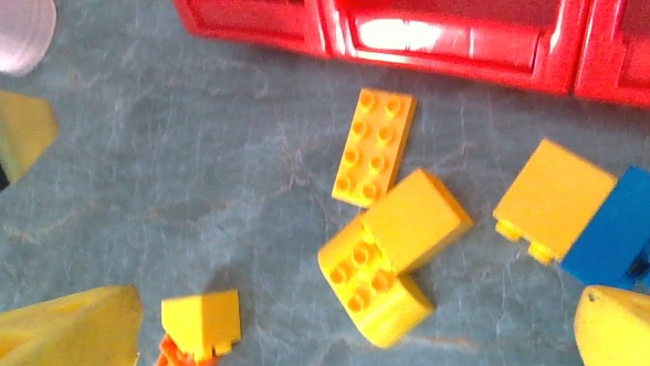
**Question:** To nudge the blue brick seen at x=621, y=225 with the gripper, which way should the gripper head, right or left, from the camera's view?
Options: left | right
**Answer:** right

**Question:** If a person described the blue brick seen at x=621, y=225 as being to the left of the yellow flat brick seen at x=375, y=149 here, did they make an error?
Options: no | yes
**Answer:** yes

